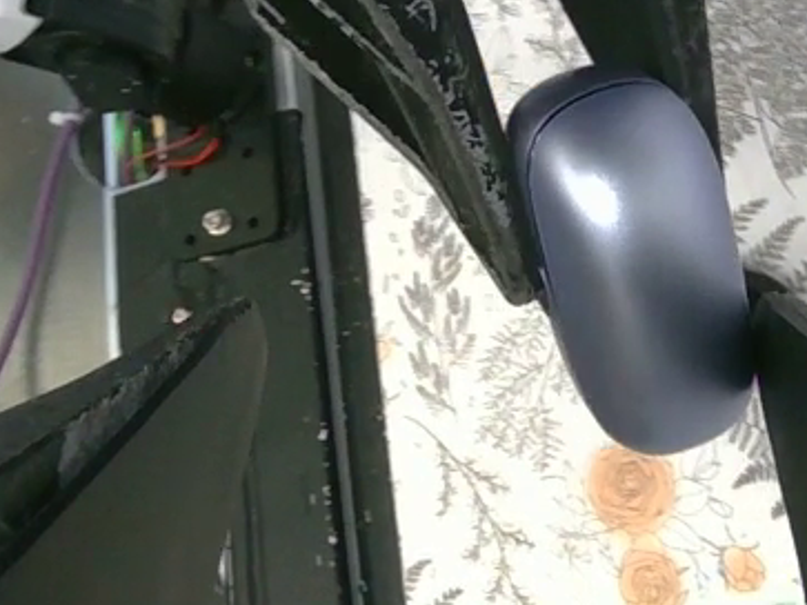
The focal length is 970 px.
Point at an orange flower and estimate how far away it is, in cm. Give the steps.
Position in the image: (630, 479)
Endpoints: (588, 481), (672, 502)
Size in the image = sqrt((672 - 588)**2 + (502 - 481)**2) = 87 px
Physical size ~ 3.8 cm
Distance from the camera = focal length * physical size / size in the image = 970 * 3.8 / 87 = 42.4 cm
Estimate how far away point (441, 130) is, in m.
0.142
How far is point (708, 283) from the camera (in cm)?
14.3
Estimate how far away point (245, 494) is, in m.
0.483
